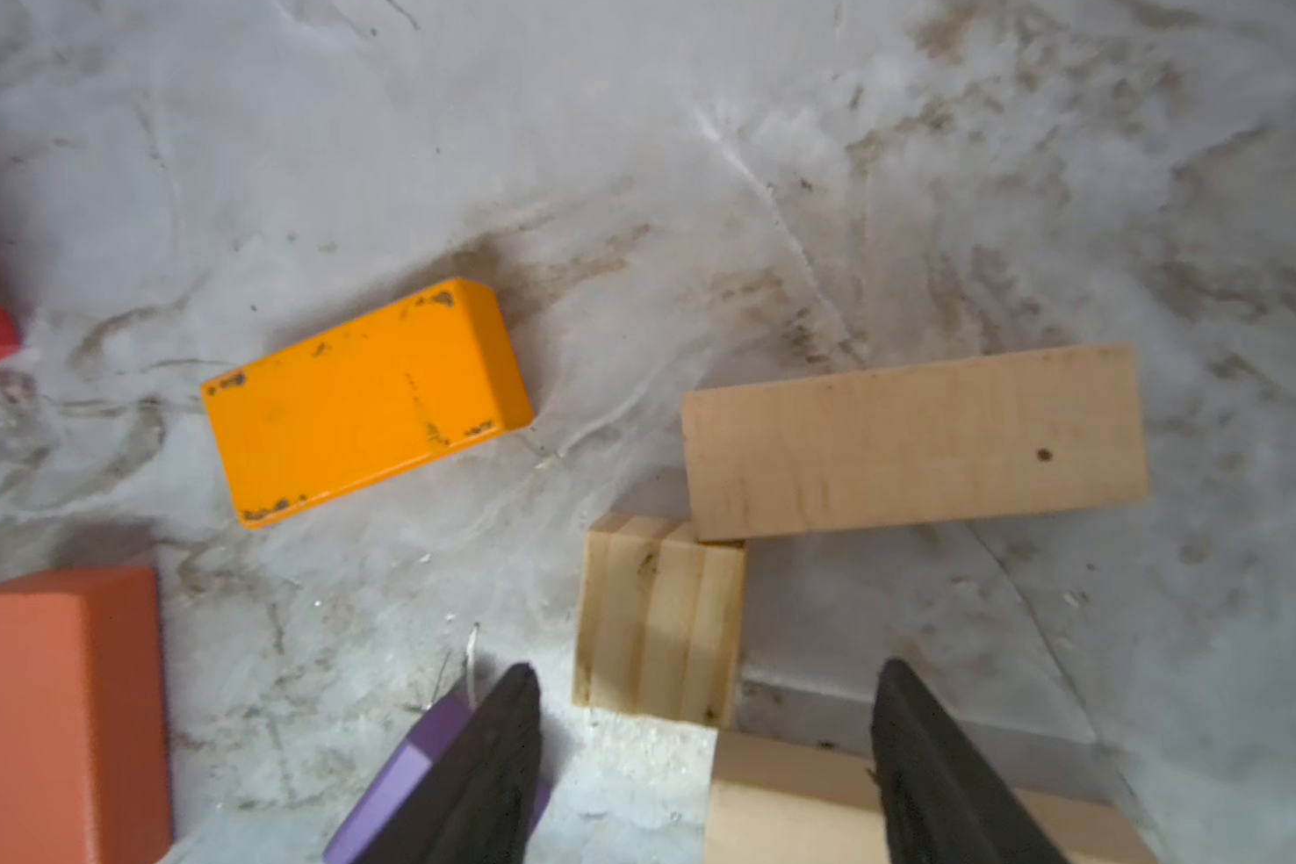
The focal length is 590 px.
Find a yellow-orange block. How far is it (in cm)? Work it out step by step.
Position in the image: (390, 392)
Opposite edges: (221, 454), (509, 344)
Apparent size = sqrt((509 - 221)^2 + (454 - 344)^2) = 308 px
Physical size ≈ 5.9 cm
Depth = focal length * physical size / apparent size = 590 * 5.9 / 308 = 11.3 cm
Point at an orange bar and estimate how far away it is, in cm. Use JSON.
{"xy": [62, 630], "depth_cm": 11.9}
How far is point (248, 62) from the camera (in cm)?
13.0
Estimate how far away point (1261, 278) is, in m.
0.106
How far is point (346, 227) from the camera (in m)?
0.128
